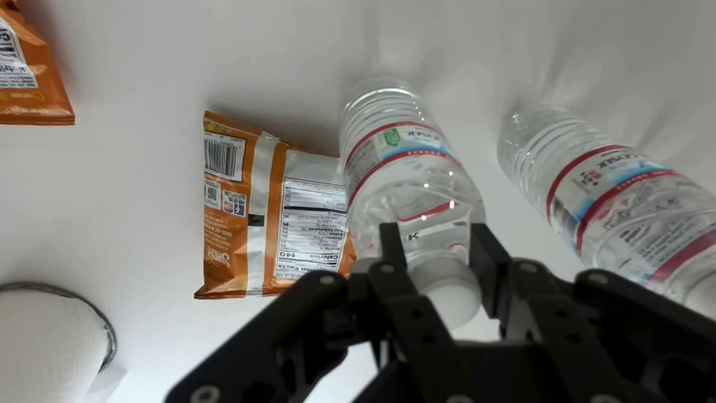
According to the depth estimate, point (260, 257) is 0.33 m from the camera.
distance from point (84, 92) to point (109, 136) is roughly 0.03 m
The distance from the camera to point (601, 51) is 0.30 m.
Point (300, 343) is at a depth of 0.10 m.
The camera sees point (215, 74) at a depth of 0.30 m.
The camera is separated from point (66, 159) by 0.32 m.
